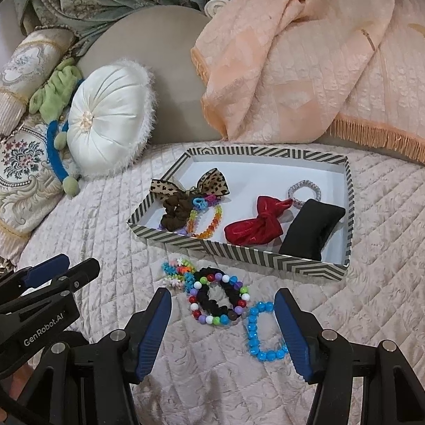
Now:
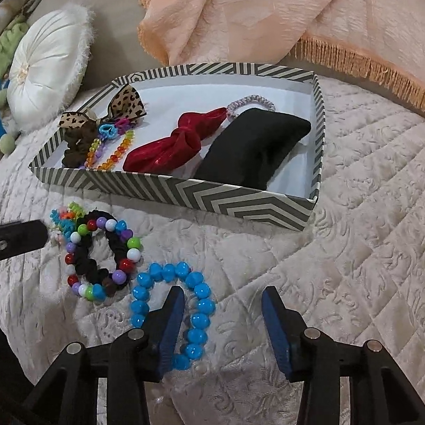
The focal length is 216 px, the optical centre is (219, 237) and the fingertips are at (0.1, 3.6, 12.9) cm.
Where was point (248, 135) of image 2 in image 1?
[311, 225]
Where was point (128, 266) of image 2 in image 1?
[243, 304]
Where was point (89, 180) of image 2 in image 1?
[201, 246]
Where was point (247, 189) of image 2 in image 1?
[314, 261]
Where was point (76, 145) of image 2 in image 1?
[173, 211]
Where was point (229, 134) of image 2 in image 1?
[298, 222]
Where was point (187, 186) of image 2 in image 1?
[280, 258]
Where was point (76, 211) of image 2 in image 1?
[190, 266]
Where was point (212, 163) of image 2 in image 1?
[291, 243]
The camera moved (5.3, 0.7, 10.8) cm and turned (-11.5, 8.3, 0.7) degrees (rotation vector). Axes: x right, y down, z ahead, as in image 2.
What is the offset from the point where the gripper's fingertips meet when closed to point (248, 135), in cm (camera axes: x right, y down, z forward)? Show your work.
In image 1: (311, 225)
Lens distortion: too large to triangulate
Estimated depth ≈ 14.0 cm
Right of the camera ≈ 2.1 cm
Down from the camera ≈ -7.3 cm
Offset = (right, down, depth) − fingertips = (2.1, -7.3, 14.0) − (0.1, 3.6, 12.9) = (2.0, -10.9, 1.1) cm
Between the fingers? no
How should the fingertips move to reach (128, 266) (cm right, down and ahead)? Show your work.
In image 1: (243, 304)
Lens distortion: too large to triangulate
Estimated depth ≈ 13.1 cm
Right of the camera ≈ -5.9 cm
Down from the camera ≈ 1.9 cm
Offset = (right, down, depth) − fingertips = (-5.9, 1.9, 13.1) − (0.1, 3.6, 12.9) = (-6.0, -1.7, 0.2) cm
Between the fingers? no
